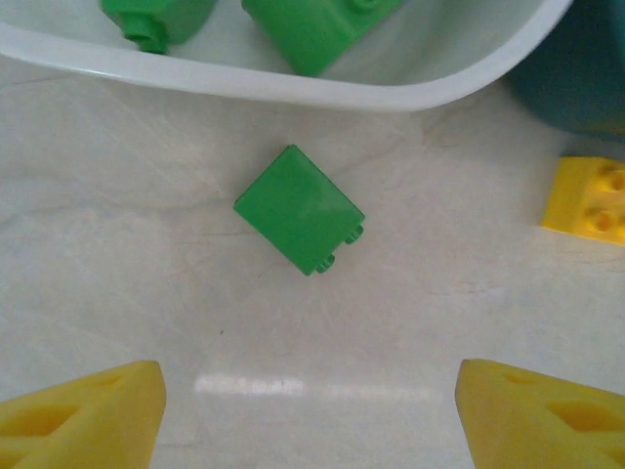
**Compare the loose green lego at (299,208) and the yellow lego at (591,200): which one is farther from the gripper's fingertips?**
The yellow lego.

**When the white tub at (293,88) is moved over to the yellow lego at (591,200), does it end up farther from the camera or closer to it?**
Farther.

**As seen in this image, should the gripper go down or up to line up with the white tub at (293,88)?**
Up.

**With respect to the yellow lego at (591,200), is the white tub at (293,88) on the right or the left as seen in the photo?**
Left.

